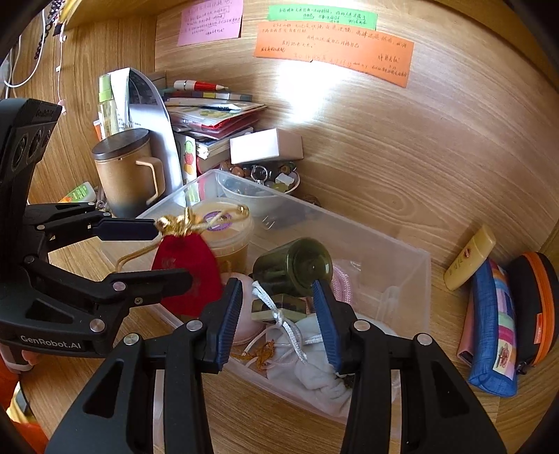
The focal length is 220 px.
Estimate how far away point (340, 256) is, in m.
0.220
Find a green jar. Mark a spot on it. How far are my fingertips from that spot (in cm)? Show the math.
Where the fingertips would meet: pixel (277, 291), depth: about 12.9 cm
Green jar: pixel (290, 268), depth: about 13.4 cm
Ahead = object depth - fingertip depth = 13.4 - 12.9 = 0.5 cm
Right of the fingertips: about 0.8 cm
Down from the fingertips: about -1.3 cm
Total distance = sqrt(ahead^2 + right^2 + down^2) = sqrt(0.5^2 + 0.8^2 + (-1.3)^2) = 1.6 cm
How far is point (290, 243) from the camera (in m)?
0.147
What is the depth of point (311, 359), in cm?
8.8
